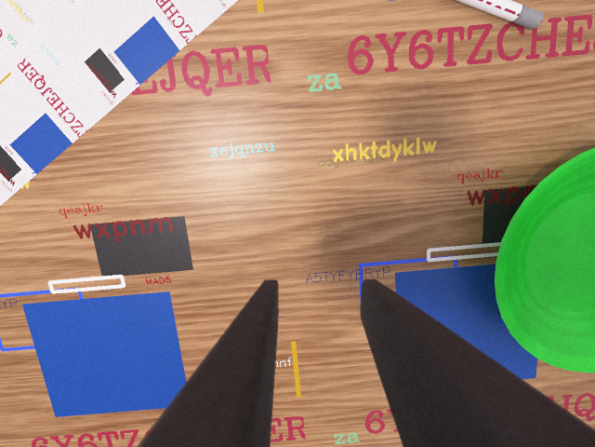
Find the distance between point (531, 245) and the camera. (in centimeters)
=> 21.0
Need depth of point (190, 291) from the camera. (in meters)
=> 0.219
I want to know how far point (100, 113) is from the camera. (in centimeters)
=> 19.4
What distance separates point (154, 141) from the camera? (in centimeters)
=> 19.8
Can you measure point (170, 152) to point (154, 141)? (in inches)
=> 0.4
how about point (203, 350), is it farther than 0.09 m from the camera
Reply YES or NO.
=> YES
